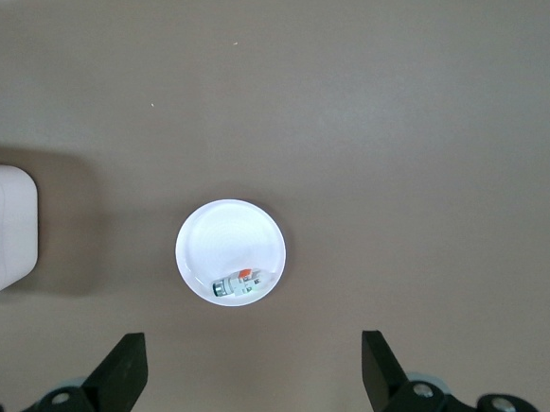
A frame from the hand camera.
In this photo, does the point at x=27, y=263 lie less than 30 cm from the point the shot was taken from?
nope

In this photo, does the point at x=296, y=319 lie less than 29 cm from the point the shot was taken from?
nope

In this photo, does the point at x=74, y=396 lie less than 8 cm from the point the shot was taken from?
nope

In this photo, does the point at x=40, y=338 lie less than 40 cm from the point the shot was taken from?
nope

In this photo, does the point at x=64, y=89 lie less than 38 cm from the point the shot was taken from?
nope

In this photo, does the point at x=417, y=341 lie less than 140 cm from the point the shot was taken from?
yep

